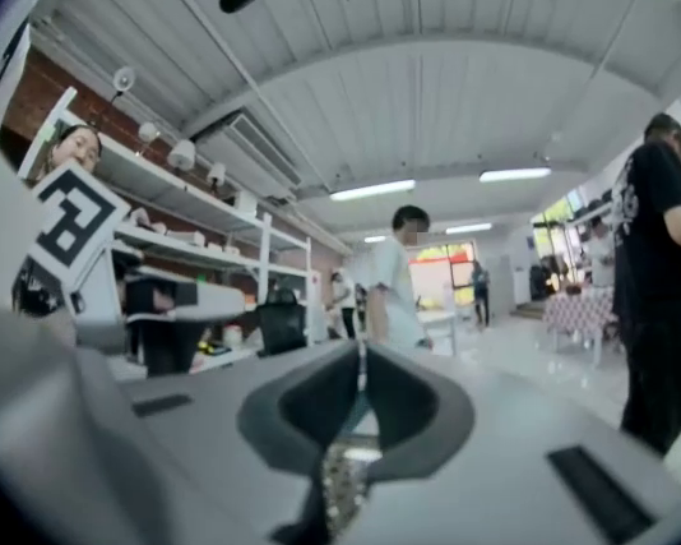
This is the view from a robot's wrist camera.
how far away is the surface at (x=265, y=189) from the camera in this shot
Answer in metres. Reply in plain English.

It's about 2.53 metres away.

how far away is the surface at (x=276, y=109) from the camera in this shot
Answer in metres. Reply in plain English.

It's about 1.53 metres away.

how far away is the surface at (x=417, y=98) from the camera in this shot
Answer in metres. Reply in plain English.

It's about 1.35 metres away.

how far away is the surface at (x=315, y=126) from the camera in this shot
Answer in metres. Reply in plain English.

It's about 1.80 metres away.

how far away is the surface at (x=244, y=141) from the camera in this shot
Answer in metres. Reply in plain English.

It's about 1.60 metres away.

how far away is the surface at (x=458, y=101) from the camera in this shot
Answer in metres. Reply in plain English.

It's about 1.27 metres away.

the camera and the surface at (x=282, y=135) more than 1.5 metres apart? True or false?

True

